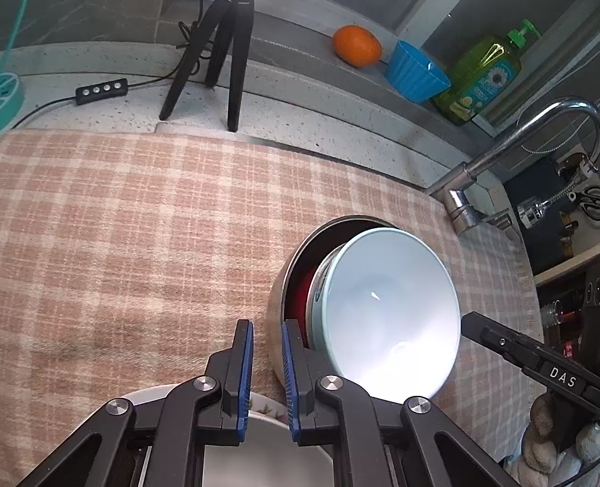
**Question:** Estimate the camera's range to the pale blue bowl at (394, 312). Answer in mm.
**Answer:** 159mm

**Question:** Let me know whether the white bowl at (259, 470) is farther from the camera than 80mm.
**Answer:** Yes

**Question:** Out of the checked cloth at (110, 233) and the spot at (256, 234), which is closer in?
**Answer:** The checked cloth at (110, 233)

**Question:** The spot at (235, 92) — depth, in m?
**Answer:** 0.273m

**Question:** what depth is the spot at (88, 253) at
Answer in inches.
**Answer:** 6.6in

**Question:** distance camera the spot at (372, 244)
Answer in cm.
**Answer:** 16.3cm

